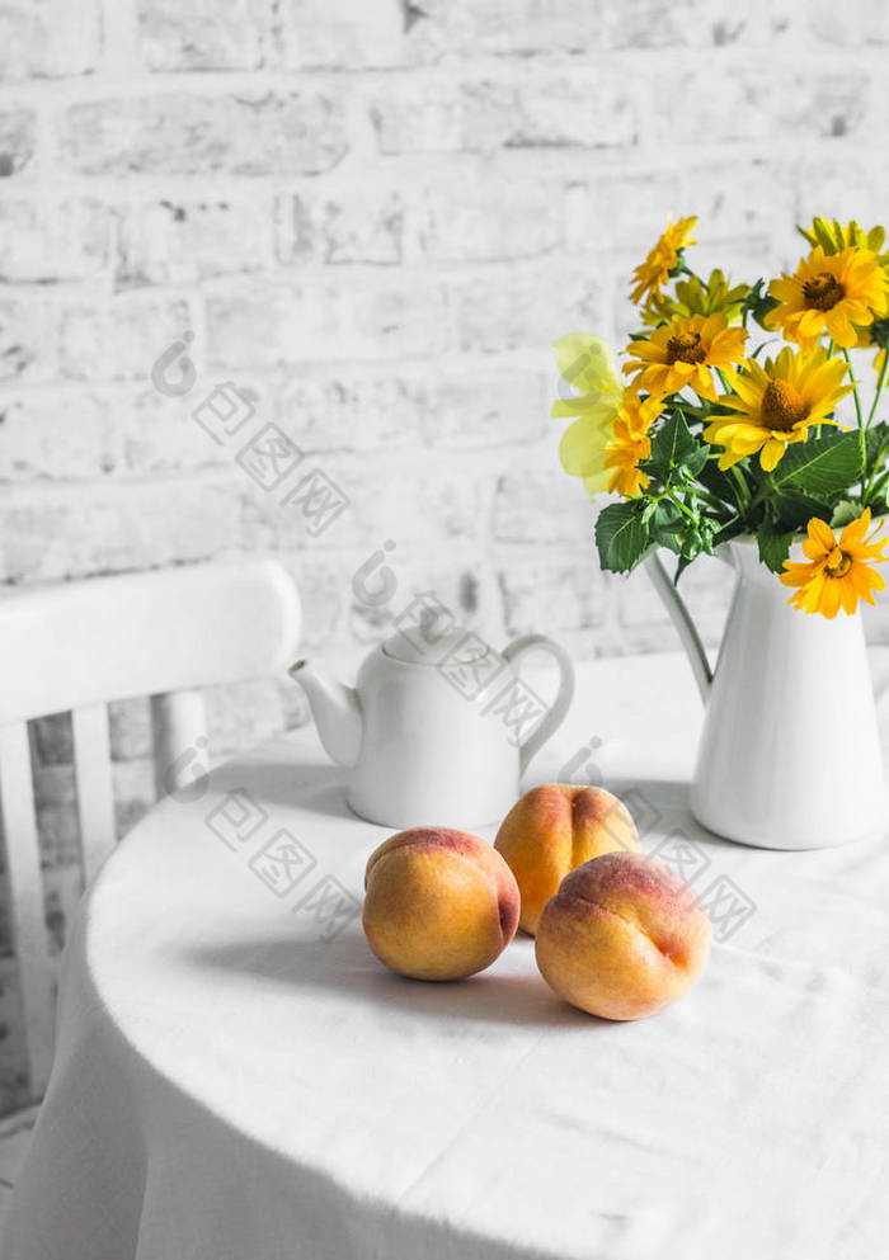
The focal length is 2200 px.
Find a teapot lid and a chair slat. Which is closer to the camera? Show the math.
Teapot lid: at (434, 637), depth ~ 127.3 cm
Chair slat: at (93, 786), depth ~ 150.1 cm
Comparison: 127.3 < 150.1
Answer: teapot lid
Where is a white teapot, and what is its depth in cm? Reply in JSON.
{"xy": [437, 725], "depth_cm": 125.9}
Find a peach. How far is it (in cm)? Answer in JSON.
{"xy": [622, 937], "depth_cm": 106.1}
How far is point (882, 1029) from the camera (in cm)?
109.4
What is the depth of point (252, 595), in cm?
151.8
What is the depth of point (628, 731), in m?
1.440
